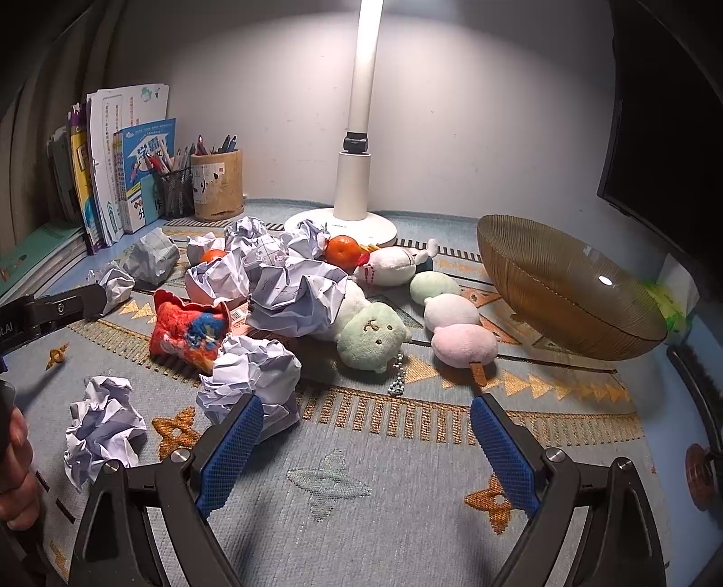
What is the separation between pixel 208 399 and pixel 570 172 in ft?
1.880

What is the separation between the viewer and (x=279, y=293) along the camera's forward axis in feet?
0.520

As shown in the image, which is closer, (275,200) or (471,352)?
(471,352)

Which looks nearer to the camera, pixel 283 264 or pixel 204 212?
pixel 283 264

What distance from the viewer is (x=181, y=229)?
389 millimetres

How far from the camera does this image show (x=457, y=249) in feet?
1.289

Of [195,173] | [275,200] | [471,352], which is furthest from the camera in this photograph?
[275,200]

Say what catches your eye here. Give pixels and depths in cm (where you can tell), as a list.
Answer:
- amber glass bowl [561,289]
- pink plush [466,346]: 19.0 cm
- red plush pouch [190,332]: 16.8 cm
- paper ball [253,375]: 13.0 cm
- white lamp [357,181]: 35.8 cm
- green plush [373,337]: 18.6 cm

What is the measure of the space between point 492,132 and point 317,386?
1.464ft

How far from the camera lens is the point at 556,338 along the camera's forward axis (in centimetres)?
20.2

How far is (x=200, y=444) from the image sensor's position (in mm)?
70

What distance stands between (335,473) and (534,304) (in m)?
0.194

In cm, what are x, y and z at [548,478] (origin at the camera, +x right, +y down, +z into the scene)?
(5.3, 4.6, 5.7)

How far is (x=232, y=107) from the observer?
35.9cm

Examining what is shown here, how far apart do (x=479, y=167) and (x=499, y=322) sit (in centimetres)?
28.2

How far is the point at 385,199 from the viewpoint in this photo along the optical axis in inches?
17.43

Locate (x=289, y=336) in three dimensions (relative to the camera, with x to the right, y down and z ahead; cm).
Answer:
(-5.0, 1.1, 18.0)

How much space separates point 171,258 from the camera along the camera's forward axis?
25.9 cm
